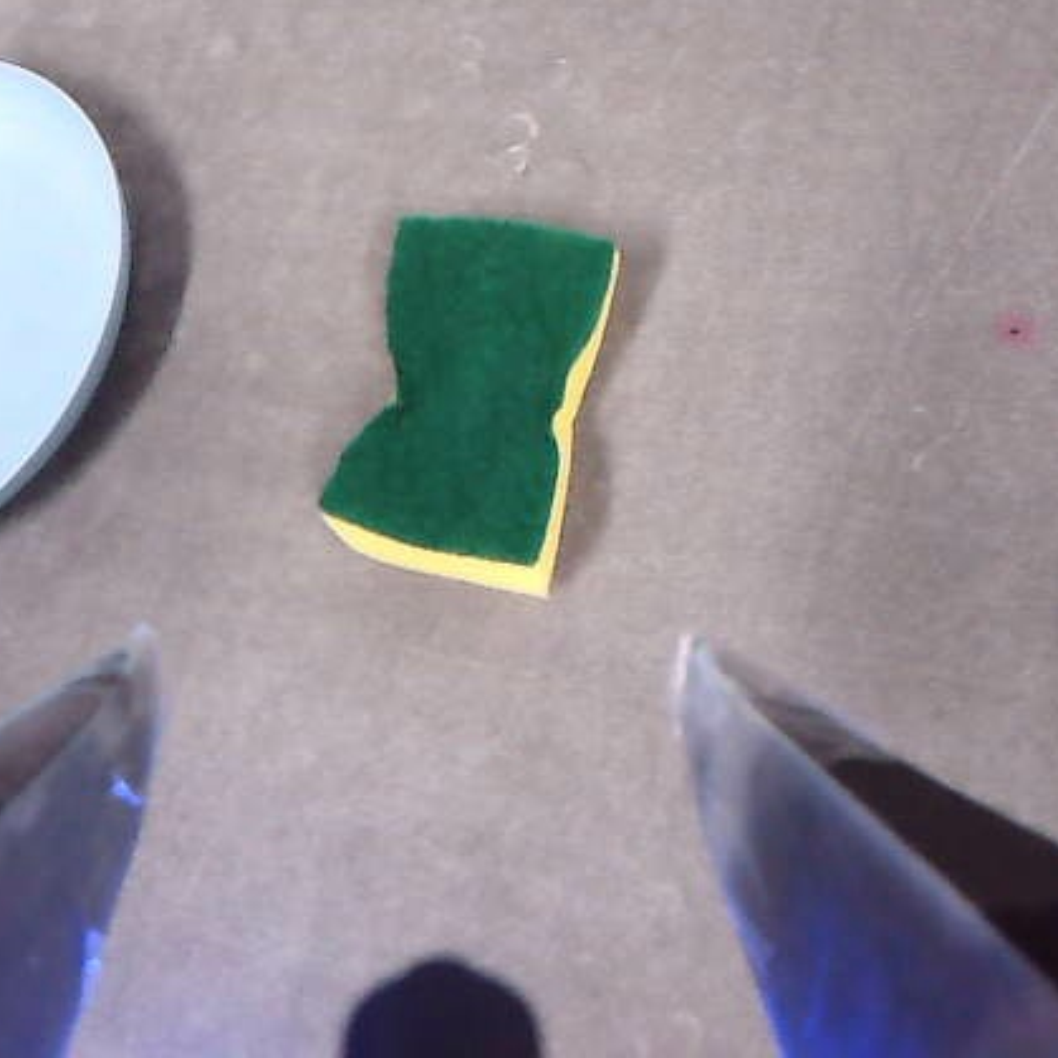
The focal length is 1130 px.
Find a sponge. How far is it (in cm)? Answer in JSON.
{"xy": [445, 488], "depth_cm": 31.1}
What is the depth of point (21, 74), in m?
0.42
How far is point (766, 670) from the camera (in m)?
0.30
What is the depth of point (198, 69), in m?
0.43
